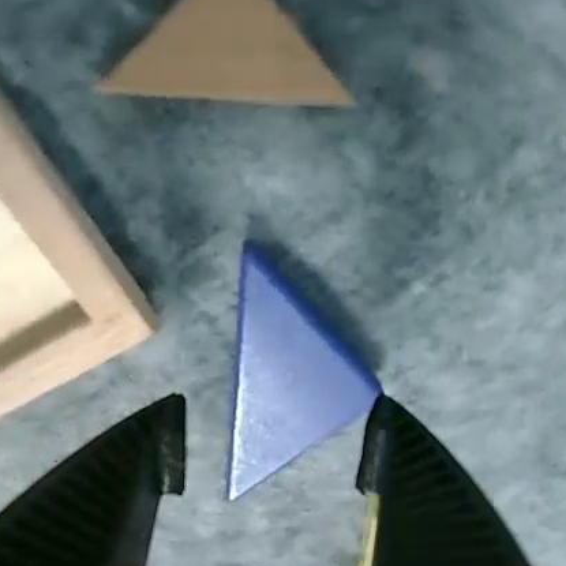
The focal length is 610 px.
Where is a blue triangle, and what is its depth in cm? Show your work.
Position in the image: (287, 375)
Edges: (235, 370), (376, 379)
Span in the image = sqrt((376 - 235)^2 + (379 - 370)^2) = 141 px
Physical span: about 3.2 cm
Distance from the camera = focal length * physical span / span in the image = 610 * 3.2 / 141 = 13.8 cm
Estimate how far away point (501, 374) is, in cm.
14.7
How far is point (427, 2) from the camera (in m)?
0.115
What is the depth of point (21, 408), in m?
0.153
